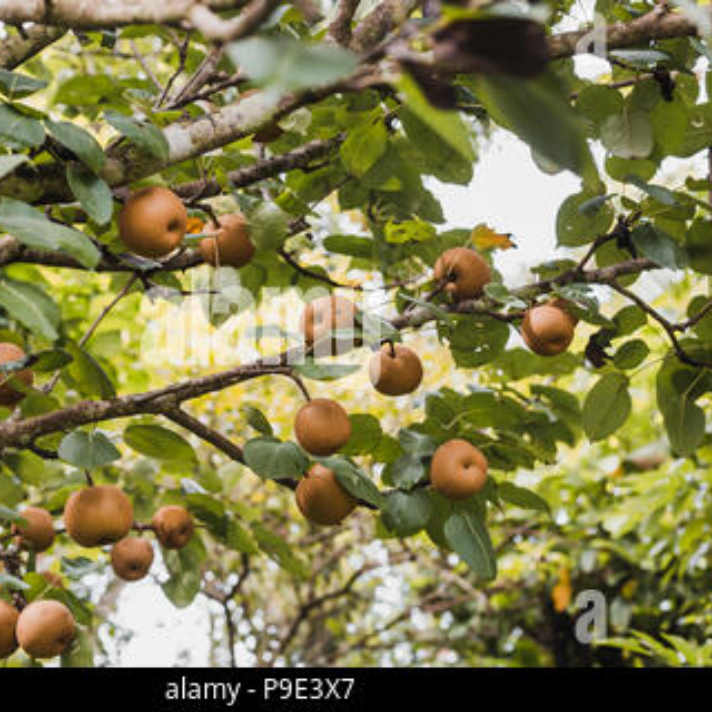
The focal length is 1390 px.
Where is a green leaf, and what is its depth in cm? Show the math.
Position in the image: (290, 63)
Opposite edges: (230, 56), (354, 67)
Span in pixels = √((354 − 230)² + (67 − 56)²) = 124 px
Physical span ≈ 8.1 cm
Distance = focal length × physical span / span in pixels = 1390 × 8.1 / 124 = 90.8 cm
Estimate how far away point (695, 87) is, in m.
1.66
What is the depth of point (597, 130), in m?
1.54
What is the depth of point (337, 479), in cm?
153.3
